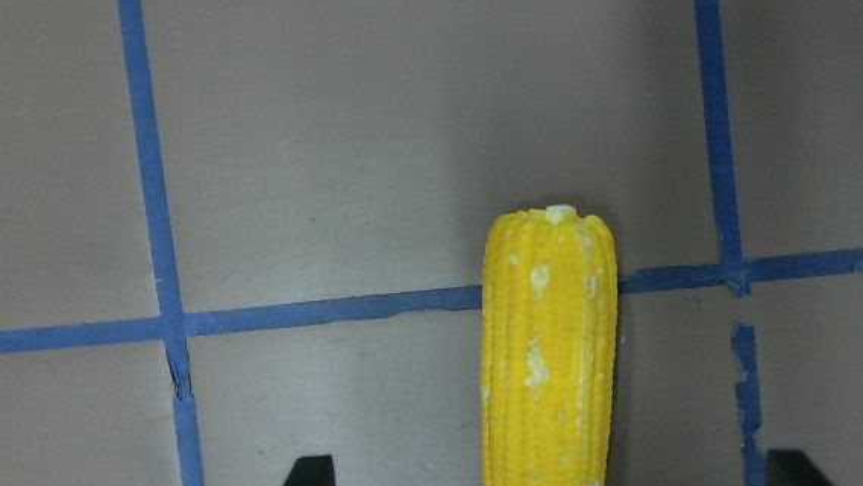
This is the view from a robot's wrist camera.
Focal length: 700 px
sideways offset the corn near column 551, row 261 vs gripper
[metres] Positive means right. 0.009
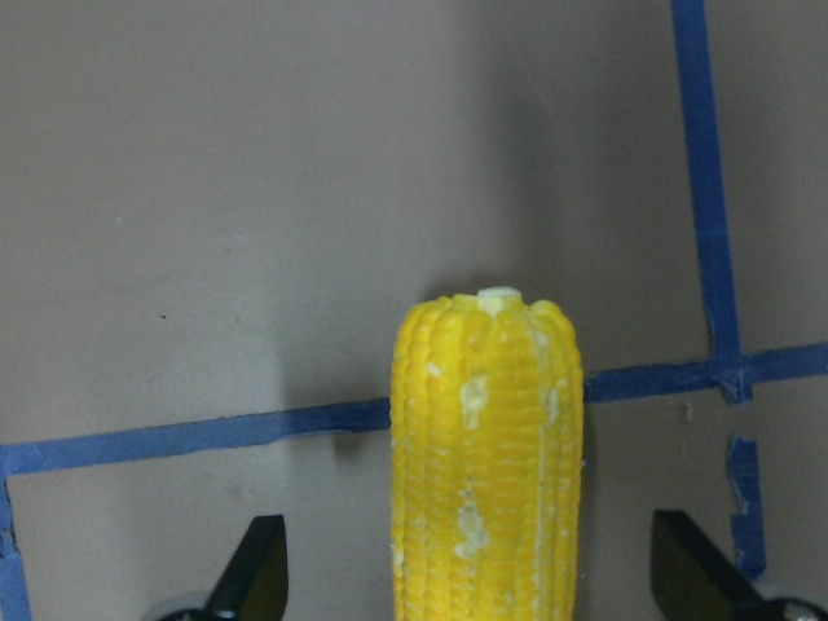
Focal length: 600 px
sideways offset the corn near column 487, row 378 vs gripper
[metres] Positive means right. 0.004
